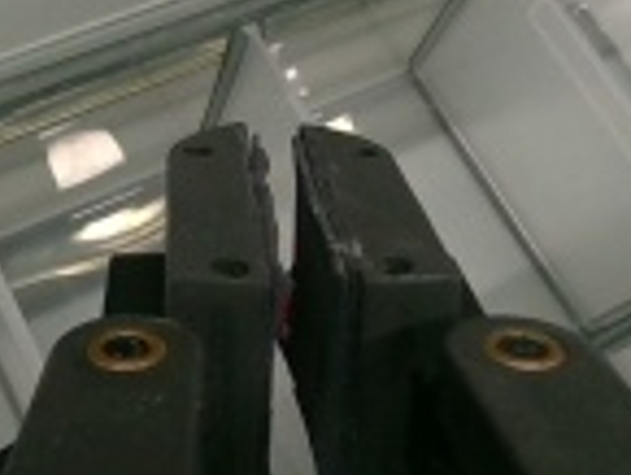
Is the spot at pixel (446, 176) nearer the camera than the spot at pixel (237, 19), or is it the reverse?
Of the two, the spot at pixel (446, 176) and the spot at pixel (237, 19), the one nearest the camera is the spot at pixel (237, 19).
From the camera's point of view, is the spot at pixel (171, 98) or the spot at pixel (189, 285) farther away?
Of the spot at pixel (189, 285) and the spot at pixel (171, 98), the camera is farther from the spot at pixel (171, 98).
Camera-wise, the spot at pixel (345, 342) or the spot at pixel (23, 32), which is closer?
In this photo, of the spot at pixel (345, 342) and the spot at pixel (23, 32), the one closer to the camera is the spot at pixel (345, 342).
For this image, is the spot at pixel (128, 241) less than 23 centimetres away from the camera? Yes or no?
yes
